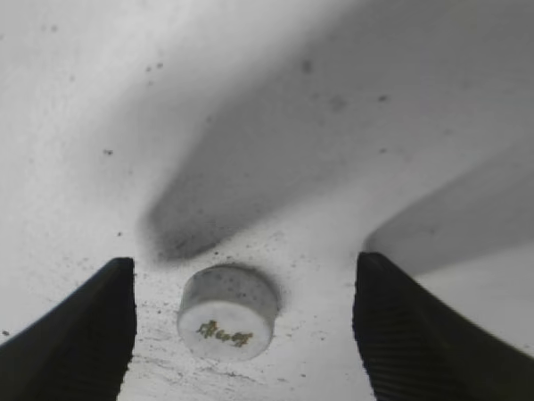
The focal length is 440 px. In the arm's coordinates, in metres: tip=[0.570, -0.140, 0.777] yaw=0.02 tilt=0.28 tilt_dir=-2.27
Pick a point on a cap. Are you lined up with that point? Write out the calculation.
Cap: at (228, 312)
Where the gripper would land: (247, 286)
Offset right in the picture ≈ -0.004 m
Offset up in the picture ≈ -0.007 m
Picture right, in the arm's axes = (cos(yaw), sin(yaw)) = (cos(0.02), sin(0.02)) = (1.000, 0.020)
Picture up, in the arm's axes = (-sin(yaw), cos(yaw)) = (-0.020, 1.000)
Move = offset right × picture right + offset up × picture up = -0.004 × (1.000, 0.020) + (-0.007) × (-0.020, 1.000) = (-0.004, -0.007) m
Goal = tip + move = (0.570, -0.140) + (-0.004, -0.007) = (0.566, -0.147) m
Distance to move = √((-0.004)² + (-0.007)²) = 0.008 m
Lined up (within 0.02 m)? 0.008 < 0.02, so yes
